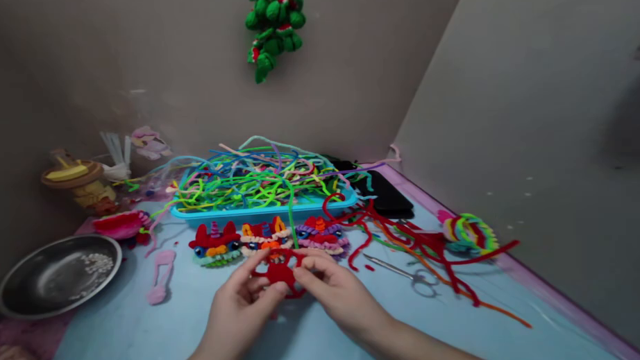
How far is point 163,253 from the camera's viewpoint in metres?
0.334

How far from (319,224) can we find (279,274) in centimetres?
13.6

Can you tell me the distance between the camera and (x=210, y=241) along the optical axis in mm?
331

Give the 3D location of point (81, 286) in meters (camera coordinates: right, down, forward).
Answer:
(-0.367, 0.226, 0.263)

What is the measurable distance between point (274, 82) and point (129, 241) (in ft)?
1.687

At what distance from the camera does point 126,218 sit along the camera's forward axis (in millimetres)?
308

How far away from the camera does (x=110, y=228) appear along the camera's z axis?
30.0 cm

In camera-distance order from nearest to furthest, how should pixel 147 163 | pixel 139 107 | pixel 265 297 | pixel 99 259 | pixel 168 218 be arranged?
pixel 265 297 → pixel 99 259 → pixel 139 107 → pixel 168 218 → pixel 147 163

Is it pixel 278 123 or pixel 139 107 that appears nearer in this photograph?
pixel 139 107

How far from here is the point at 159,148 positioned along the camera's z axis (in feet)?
1.376

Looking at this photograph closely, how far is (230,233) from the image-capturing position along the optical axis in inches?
14.14

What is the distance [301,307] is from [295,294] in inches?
2.08

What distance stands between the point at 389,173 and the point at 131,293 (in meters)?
0.654

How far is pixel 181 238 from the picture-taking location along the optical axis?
0.373 m

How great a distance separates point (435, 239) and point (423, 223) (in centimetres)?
4.9

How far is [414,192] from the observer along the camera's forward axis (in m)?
0.606

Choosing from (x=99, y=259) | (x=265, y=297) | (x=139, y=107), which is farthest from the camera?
(x=139, y=107)

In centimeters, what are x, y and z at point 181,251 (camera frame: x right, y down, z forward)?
(-24.5, 17.3, 34.8)

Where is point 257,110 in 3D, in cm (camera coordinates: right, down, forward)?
(-13.4, -20.2, 45.1)

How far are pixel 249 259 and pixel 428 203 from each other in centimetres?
44.8

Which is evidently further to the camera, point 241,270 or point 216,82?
point 216,82

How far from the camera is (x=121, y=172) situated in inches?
16.17
